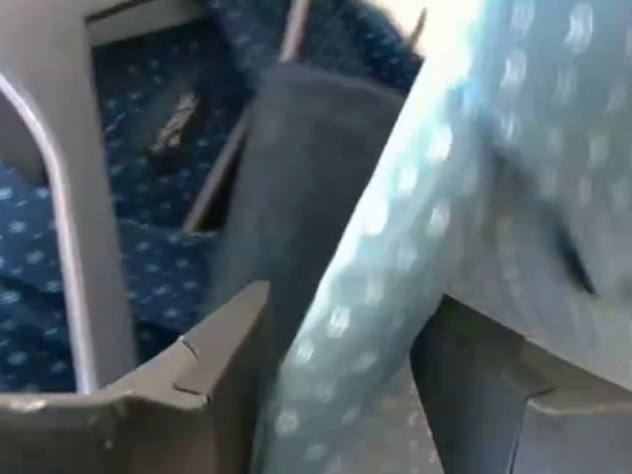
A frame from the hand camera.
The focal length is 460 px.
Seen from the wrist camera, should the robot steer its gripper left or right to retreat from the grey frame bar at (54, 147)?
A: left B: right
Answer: B
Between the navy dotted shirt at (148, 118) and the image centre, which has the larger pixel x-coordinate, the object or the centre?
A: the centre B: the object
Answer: A
